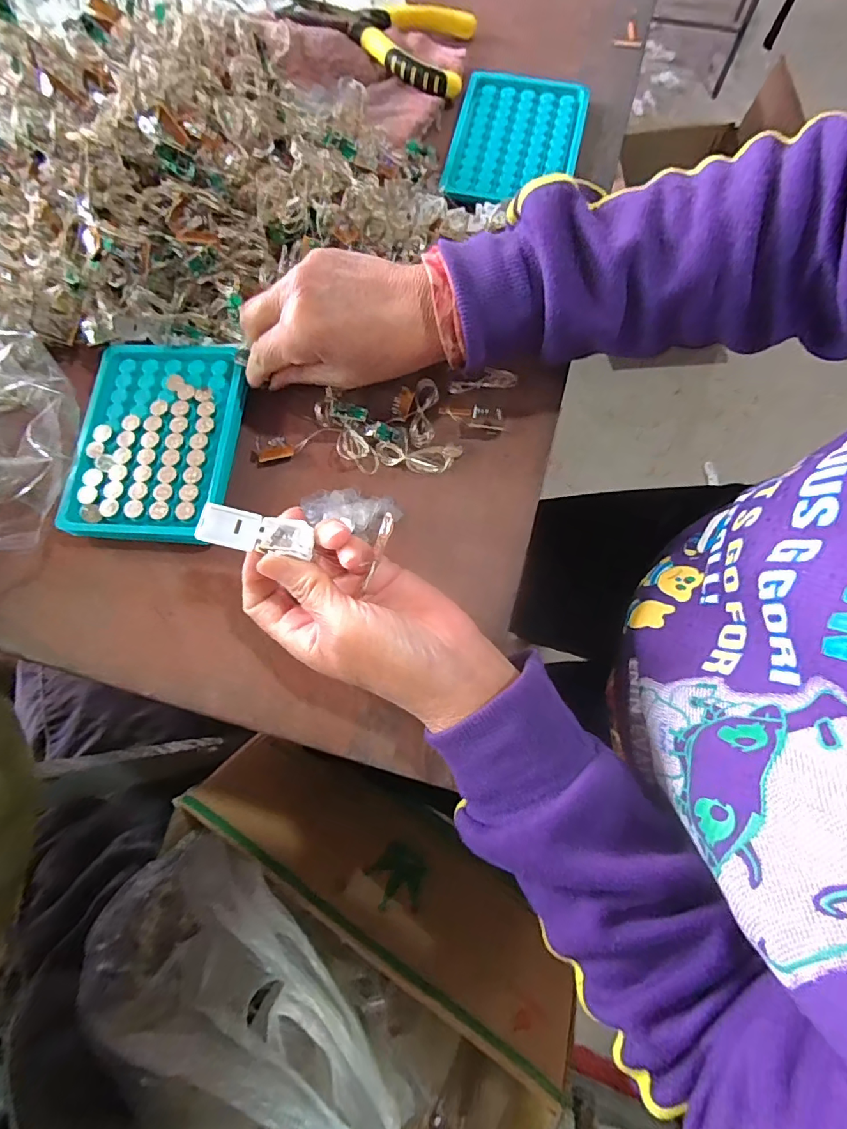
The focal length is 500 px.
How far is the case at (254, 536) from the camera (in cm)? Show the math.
Opposite edges: (198, 522), (314, 543)
Physical size ≈ 5.8 cm
Apparent size = √((314 − 198)² + (543 − 522)²) = 118 px
Distance = focal length × physical size / apparent size = 500 × 5.8 / 118 = 24.6 cm
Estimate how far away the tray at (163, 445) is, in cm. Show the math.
Opposite edges: (150, 344), (150, 542)
Physical size ≈ 12.5 cm
Apparent size = 542 − 344 = 198 px
Distance = focal length × physical size / apparent size = 500 × 12.5 / 198 = 31.6 cm
